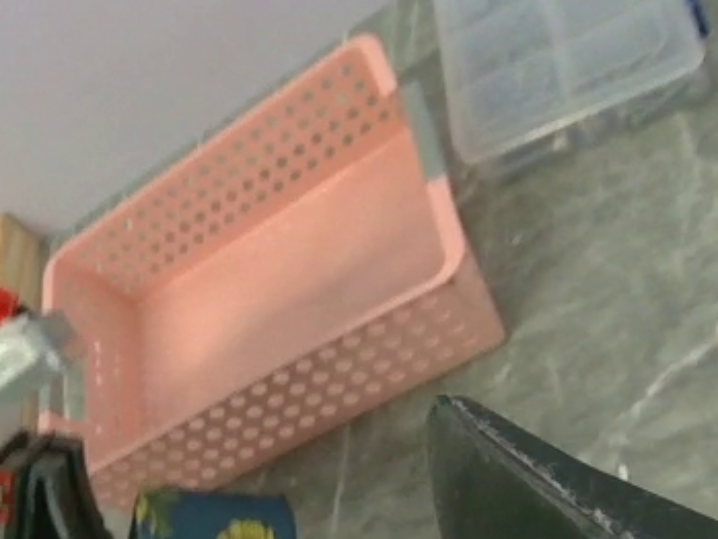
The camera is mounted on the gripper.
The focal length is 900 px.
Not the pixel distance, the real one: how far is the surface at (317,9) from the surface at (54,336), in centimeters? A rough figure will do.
46 centimeters
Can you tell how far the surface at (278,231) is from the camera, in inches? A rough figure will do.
25 inches
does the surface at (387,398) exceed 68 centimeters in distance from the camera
no
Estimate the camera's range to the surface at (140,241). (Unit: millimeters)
649 millimeters
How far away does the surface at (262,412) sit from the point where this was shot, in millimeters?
495 millimeters
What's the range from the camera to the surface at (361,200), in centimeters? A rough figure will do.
61 centimeters
